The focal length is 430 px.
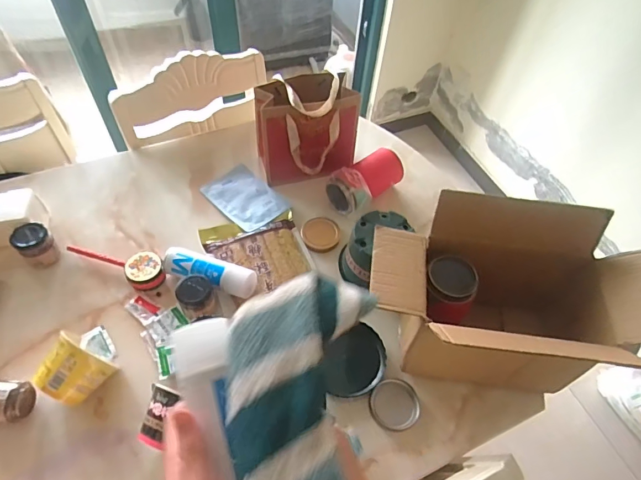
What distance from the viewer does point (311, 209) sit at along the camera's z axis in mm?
925

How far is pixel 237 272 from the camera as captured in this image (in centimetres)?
73.2

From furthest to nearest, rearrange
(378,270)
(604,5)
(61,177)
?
(604,5) → (61,177) → (378,270)

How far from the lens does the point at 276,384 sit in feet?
1.04

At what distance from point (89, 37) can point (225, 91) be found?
780 mm

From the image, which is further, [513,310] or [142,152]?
[142,152]

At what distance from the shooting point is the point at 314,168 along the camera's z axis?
0.90 metres

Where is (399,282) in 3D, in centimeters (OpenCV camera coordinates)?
(10.8, 5.9, 59.1)

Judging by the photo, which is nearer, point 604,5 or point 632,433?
point 604,5

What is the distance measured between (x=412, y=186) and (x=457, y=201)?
1.097 feet

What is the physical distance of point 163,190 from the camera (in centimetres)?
89.9

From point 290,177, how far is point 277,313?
0.59 meters

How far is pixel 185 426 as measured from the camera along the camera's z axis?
1.040 ft

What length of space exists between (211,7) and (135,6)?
2.580 ft

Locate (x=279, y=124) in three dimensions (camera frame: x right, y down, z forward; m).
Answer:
(-0.077, -0.218, 0.808)

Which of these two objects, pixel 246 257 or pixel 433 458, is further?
pixel 246 257

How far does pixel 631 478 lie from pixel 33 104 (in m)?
2.00

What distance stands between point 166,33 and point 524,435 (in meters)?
2.49

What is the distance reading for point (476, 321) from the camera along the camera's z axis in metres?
0.82

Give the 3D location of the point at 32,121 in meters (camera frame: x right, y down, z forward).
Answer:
(-0.651, -0.268, 0.971)

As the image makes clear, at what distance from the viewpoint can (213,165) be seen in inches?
37.81

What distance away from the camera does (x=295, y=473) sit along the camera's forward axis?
0.29 metres

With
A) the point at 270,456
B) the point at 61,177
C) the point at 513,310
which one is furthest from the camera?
the point at 61,177
